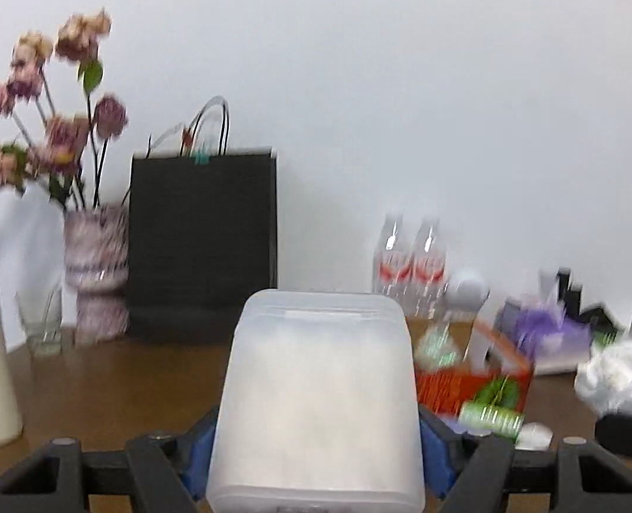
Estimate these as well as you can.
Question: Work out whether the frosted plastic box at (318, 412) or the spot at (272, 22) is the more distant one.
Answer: spot at (272, 22)

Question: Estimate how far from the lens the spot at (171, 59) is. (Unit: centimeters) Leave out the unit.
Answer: 74.9

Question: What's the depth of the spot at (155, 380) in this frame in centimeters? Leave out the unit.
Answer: 55.4

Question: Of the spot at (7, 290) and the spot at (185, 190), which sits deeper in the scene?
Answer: spot at (7, 290)

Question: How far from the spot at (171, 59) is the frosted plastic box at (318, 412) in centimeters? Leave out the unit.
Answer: 80.5

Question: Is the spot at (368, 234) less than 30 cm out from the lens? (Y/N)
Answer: N

